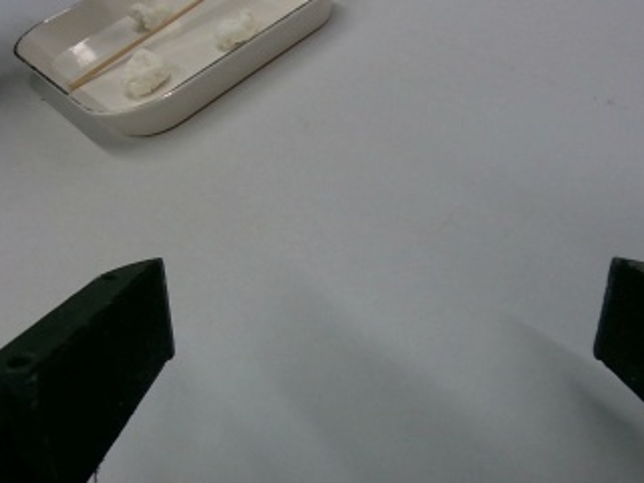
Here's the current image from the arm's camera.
Prompt: Judging from the image, how far is the spot at (316, 53) from the tray located at (220, 75) (millimetres)? Just the number.
Response: 51

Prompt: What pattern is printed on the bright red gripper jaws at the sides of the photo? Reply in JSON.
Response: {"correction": "The gripper jaws are black, not bright red, and no printed pattern is visible on them."}

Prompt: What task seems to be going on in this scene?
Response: Possibly picking up small white clumps

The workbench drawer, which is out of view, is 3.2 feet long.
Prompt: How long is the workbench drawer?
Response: The workbench drawer is 3.2 feet long.

Prompt: How far is the spot at (83, 159) from where the picture was taken (millimetres)? Just the number.
Response: 204

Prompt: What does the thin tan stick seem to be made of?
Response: Wood or bamboo

Prompt: Estimate the camera's range to the tray located at (220, 75). Use millimetres. Just the number.
Response: 203

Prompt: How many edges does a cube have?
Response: Twelve

